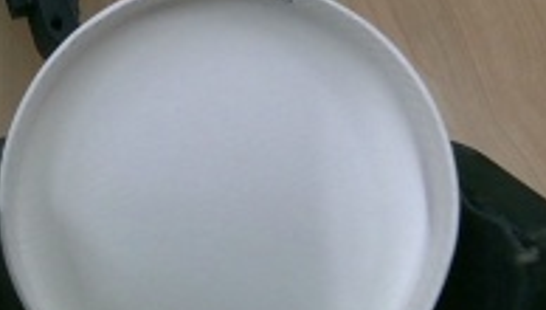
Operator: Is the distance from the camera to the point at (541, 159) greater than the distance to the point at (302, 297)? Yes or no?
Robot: yes
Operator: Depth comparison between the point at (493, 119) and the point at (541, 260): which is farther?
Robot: the point at (493, 119)
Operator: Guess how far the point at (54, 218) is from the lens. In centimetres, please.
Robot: 7.6 centimeters
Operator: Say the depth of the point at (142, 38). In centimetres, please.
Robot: 7.9 centimeters
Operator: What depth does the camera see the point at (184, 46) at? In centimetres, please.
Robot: 8.0 centimeters
